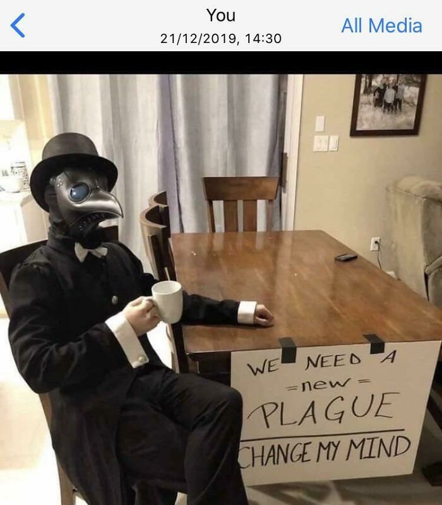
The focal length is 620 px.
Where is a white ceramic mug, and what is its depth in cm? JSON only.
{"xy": [168, 300], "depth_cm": 158.0}
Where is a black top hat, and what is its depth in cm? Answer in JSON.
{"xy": [66, 159], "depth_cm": 168.1}
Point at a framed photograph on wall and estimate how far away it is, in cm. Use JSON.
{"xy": [387, 104], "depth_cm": 357.4}
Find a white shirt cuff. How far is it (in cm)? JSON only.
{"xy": [127, 339], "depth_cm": 159.4}
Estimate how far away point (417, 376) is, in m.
1.746
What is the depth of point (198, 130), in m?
3.583
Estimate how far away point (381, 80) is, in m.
3.505
